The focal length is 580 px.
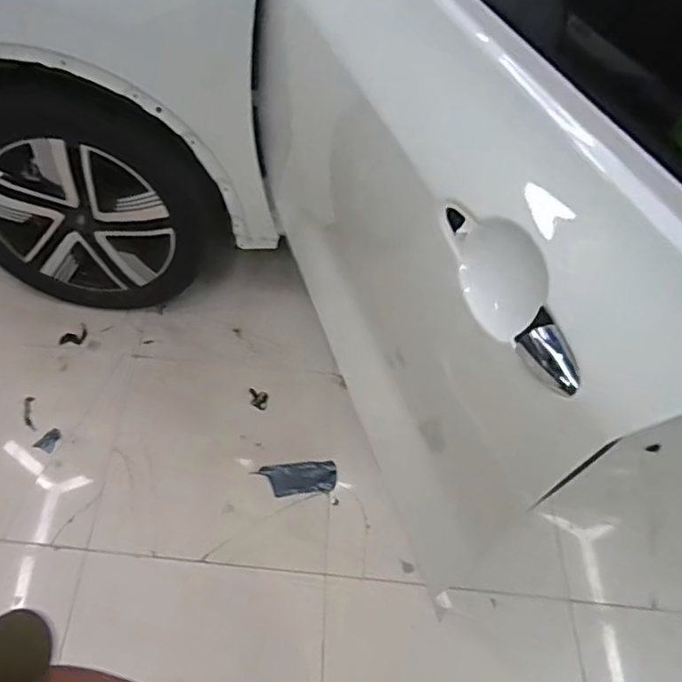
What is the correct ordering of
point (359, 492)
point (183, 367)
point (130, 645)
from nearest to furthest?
point (130, 645) → point (359, 492) → point (183, 367)

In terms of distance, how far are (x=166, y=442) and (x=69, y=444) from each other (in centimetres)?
27.1

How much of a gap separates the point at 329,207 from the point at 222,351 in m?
0.604

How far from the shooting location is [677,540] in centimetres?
173.5

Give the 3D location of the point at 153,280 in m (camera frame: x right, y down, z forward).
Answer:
(-0.572, -0.172, 1.713)

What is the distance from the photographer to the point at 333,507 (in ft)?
4.998

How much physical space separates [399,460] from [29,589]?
96.6 centimetres

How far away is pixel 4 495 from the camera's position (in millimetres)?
1439

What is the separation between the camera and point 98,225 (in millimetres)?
1601

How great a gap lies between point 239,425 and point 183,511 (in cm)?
30.1

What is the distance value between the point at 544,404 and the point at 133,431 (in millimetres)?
1068

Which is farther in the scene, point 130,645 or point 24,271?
point 24,271

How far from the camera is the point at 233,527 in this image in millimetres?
1474

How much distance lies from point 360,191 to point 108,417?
93.0 cm

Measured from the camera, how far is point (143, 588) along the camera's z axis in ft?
4.395

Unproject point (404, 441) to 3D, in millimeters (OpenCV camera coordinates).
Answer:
(146, 259, 1481)

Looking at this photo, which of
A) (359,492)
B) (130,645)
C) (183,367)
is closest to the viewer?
(130,645)

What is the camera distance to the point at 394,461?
4.909ft

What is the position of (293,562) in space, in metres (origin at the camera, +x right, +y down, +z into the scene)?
(-0.128, 0.565, 1.427)

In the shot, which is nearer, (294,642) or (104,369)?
(294,642)

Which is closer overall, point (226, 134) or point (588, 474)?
point (226, 134)

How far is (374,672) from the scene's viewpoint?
1.303m

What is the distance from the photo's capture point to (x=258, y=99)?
4.304 ft
